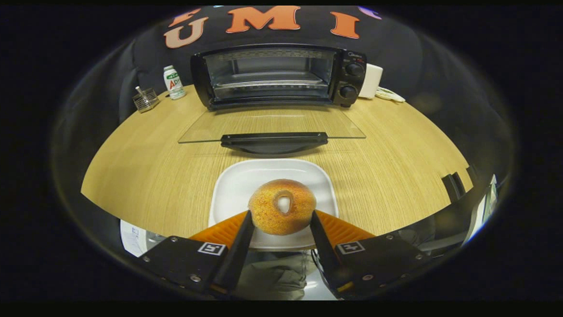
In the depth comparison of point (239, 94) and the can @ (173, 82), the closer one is point (239, 94).
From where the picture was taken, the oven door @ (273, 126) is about 30 cm away.
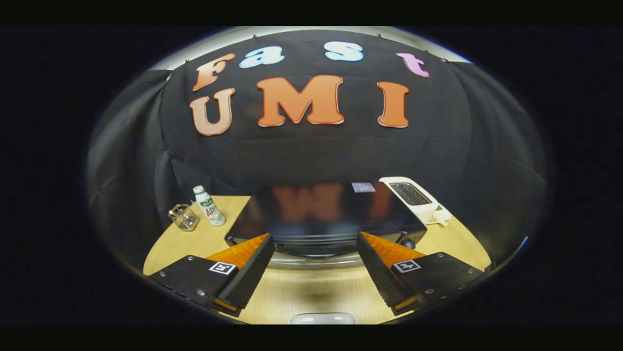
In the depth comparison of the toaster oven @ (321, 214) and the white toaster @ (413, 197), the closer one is the toaster oven.
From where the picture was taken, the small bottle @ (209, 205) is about 45 cm away.
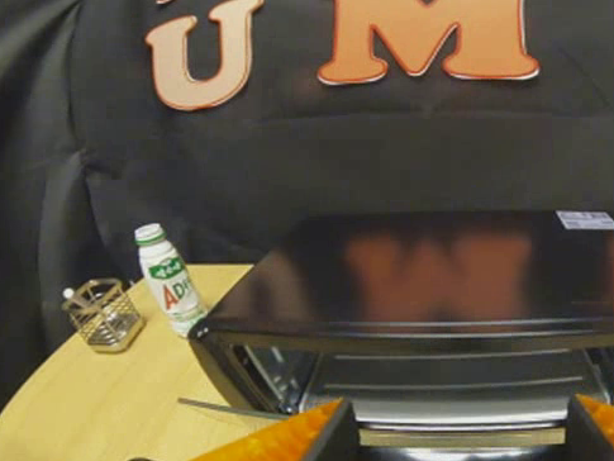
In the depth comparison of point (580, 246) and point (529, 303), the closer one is point (529, 303).
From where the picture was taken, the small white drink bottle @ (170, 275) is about 54 cm away.
